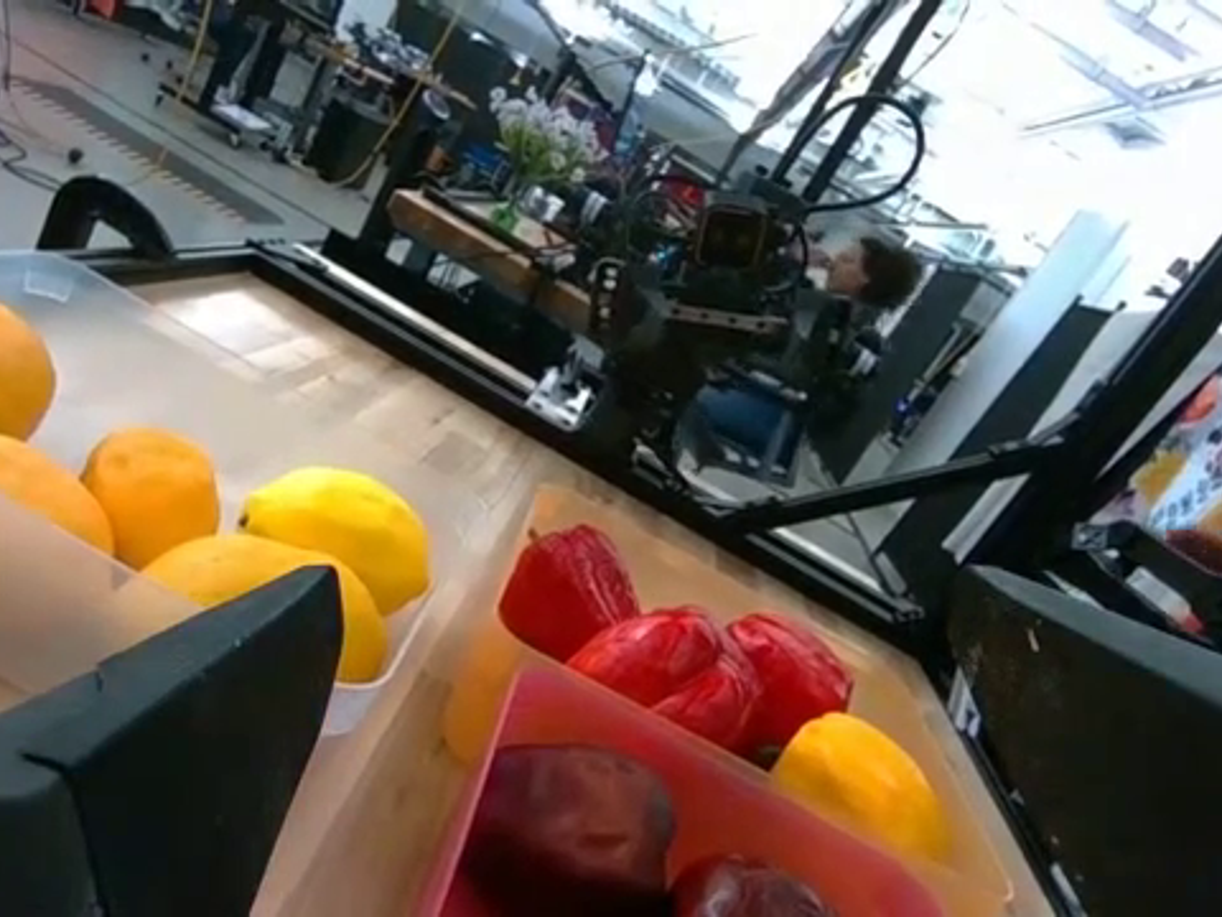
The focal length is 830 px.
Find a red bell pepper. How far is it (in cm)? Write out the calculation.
Location: (658, 658)
Edge pixels: (612, 627), (754, 702)
Span in the image = sqrt((754 - 612)^2 + (702 - 627)^2) = 161 px
Physical span ≈ 7.2 cm
Depth = focal length * physical span / span in the image = 830 * 7.2 / 161 = 37.1 cm
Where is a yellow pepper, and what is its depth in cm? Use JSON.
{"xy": [843, 767], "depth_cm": 37.9}
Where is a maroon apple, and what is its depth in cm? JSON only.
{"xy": [571, 829], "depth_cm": 26.5}
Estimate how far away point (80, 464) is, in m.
0.378
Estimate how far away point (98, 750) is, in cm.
6.2
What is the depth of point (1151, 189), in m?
4.222
